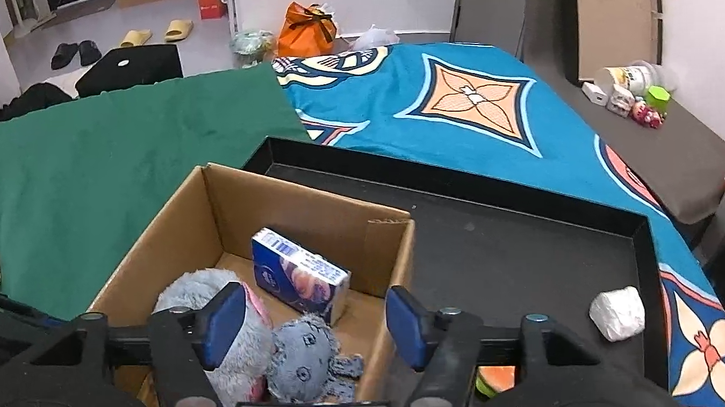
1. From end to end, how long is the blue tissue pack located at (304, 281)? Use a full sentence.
A ruler laid along the blue tissue pack located at (304, 281) would read about 7.6cm.
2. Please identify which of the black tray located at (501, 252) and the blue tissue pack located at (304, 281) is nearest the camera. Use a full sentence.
Looking at the black tray located at (501, 252) and the blue tissue pack located at (304, 281), what sits nearer the lens is the blue tissue pack.
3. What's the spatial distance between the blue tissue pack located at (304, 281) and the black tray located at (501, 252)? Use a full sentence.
Taking depth into account, the blue tissue pack located at (304, 281) and the black tray located at (501, 252) are 18.7cm apart.
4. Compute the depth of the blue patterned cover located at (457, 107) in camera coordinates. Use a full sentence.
In this image, the depth of the blue patterned cover located at (457, 107) is roughly 50.3cm.
